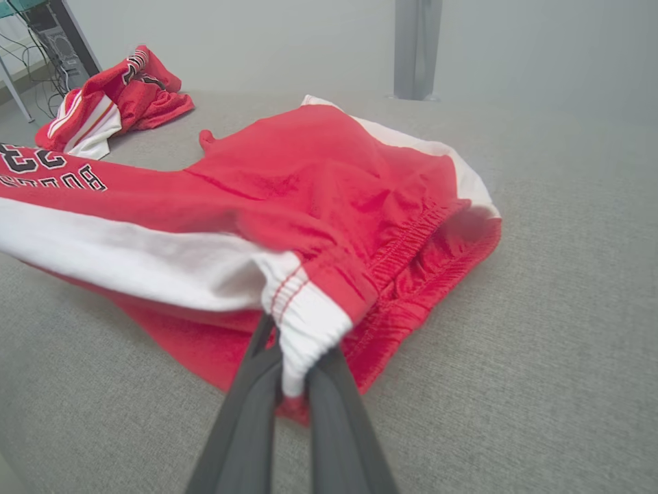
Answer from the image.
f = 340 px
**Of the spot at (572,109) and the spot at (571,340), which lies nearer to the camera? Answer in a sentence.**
It looks like the spot at (571,340) is nearer.

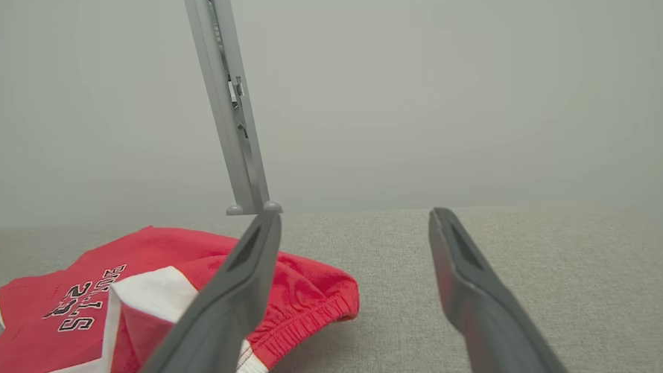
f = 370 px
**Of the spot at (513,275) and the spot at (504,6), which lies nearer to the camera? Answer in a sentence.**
It looks like the spot at (513,275) is nearer.

